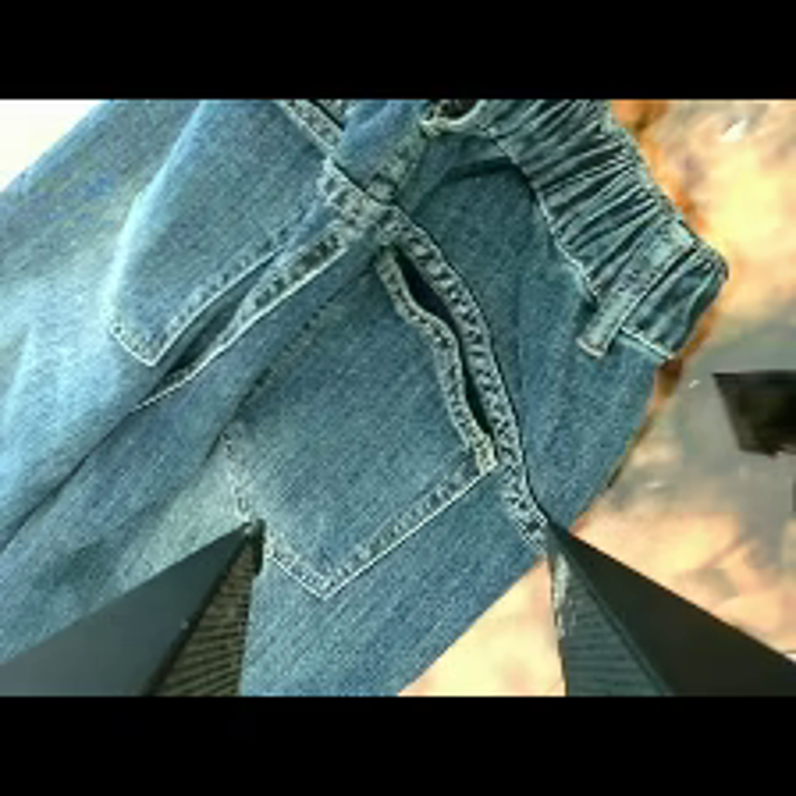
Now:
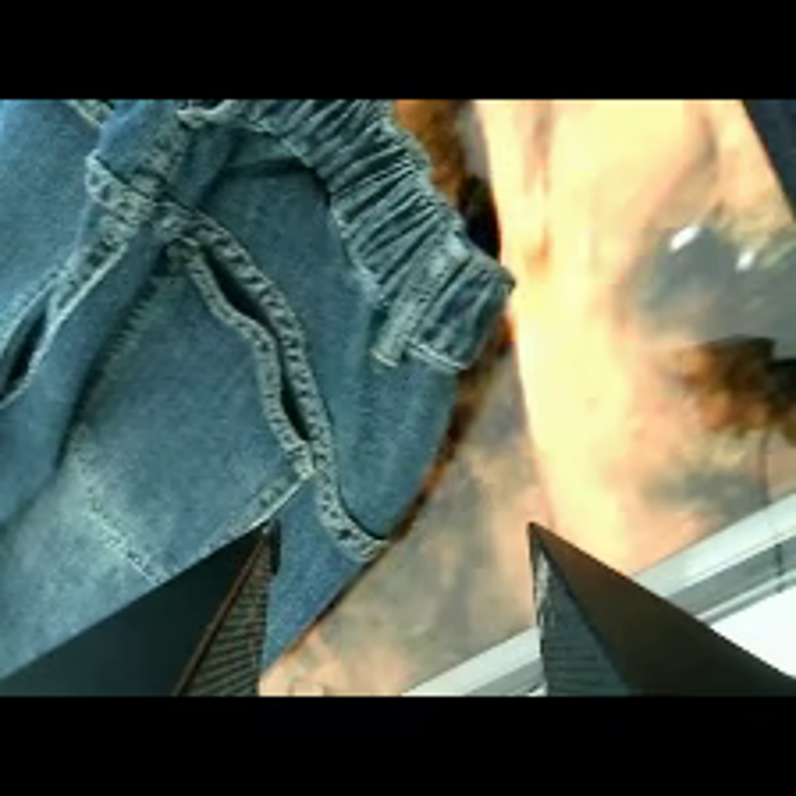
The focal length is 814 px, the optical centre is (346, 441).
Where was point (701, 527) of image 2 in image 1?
out of view
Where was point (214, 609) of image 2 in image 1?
on the gripper
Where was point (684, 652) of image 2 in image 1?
on the gripper
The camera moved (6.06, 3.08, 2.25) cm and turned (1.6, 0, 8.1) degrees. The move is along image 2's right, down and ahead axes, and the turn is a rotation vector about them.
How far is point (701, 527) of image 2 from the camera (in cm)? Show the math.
In image 1: out of view, so can't triangulate
Depth ≈ 28.9 cm
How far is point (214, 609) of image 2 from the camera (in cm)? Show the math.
In image 1: it moves with the camera, so can't triangulate
Depth ≈ 13.6 cm
